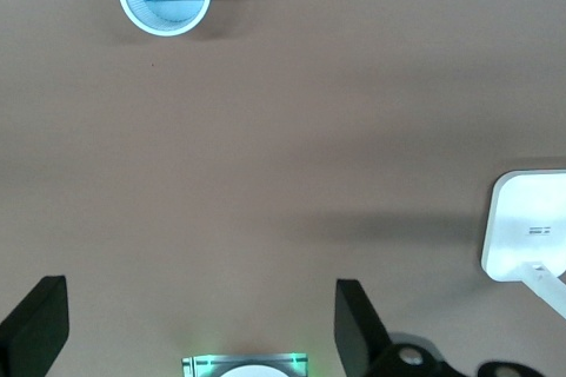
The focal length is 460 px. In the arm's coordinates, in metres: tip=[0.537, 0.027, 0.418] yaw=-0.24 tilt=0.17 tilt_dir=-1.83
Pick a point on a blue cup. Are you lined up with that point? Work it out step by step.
Blue cup: at (139, 10)
Going straight down, the gripper lands at: (224, 75)
Offset right in the image ≈ -0.087 m
Offset up in the image ≈ 0.083 m
Image right, in the arm's axes = (cos(yaw), sin(yaw)) = (cos(-0.24), sin(-0.24)) = (0.971, -0.238)
Image up, in the arm's axes = (-sin(yaw), cos(yaw)) = (0.238, 0.971)
Move = offset right * image right + offset up * image up = -0.087 * (0.971, -0.238) + 0.083 * (0.238, 0.971) = (-0.065, 0.101) m
New position = tip + move = (0.537, 0.027) + (-0.065, 0.101) = (0.472, 0.128) m
Length of the move = sqrt((-0.065)^2 + 0.101^2) = 0.120 m
Lined up (within 0.02 m)? 0.120 >= 0.02, so no
